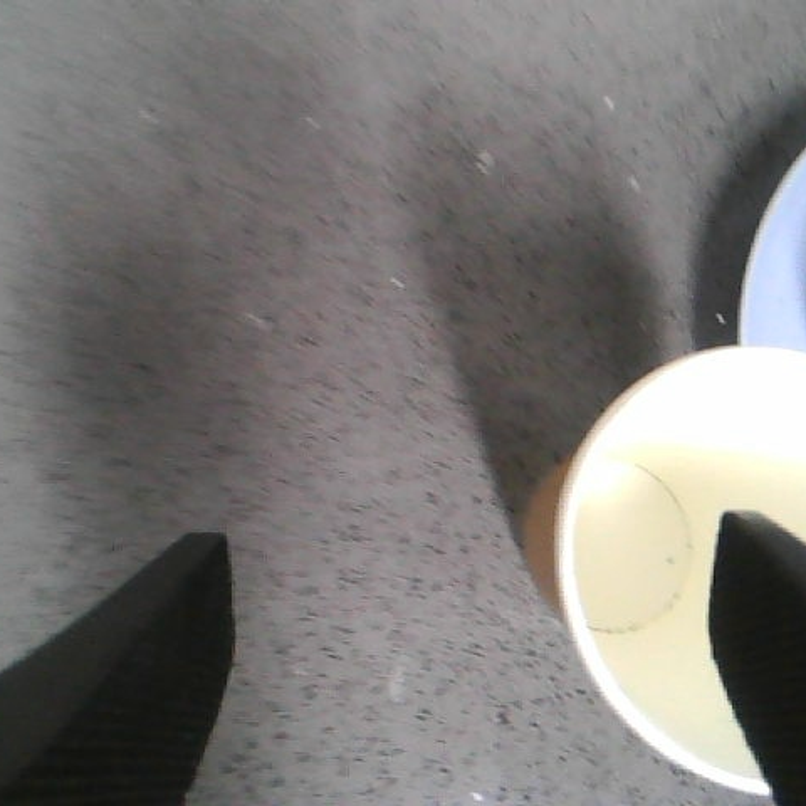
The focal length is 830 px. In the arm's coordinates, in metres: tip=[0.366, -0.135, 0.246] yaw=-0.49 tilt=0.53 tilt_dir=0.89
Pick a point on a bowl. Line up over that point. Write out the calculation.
Bowl: pixel (783, 435)
Where the gripper would land: (400, 520)
Gap right in the image ≈ 0.092 m
Gap up in the image ≈ 0.025 m
Image right, in the arm's axes = (cos(yaw), sin(yaw)) = (cos(-0.49), sin(-0.49)) = (0.882, -0.471)
Image up, in the arm's axes = (-sin(yaw), cos(yaw)) = (0.471, 0.882)
Move = gap right × image right + gap up × image up = 0.092 × (0.882, -0.471) + 0.025 × (0.471, 0.882) = (0.093, -0.021) m
Target = tip + move = (0.366, -0.135) + (0.093, -0.021) = (0.459, -0.156) m
Distance to move = √(0.093² + (-0.021)²) = 0.095 m
Lined up before moving (within 0.02 m)? 0.095 ≥ 0.02, so no
